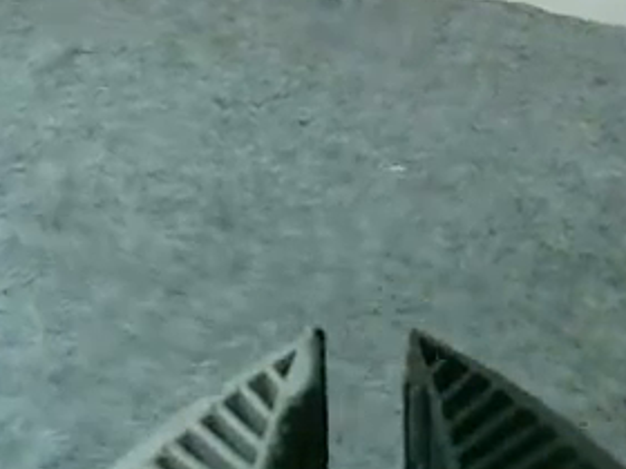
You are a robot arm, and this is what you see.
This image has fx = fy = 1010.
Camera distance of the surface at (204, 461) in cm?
10.5 cm.

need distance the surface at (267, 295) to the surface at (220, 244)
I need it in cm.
3.1 cm.

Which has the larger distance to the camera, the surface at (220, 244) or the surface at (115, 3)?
The surface at (115, 3).

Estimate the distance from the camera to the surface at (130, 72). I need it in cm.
44.2 cm.

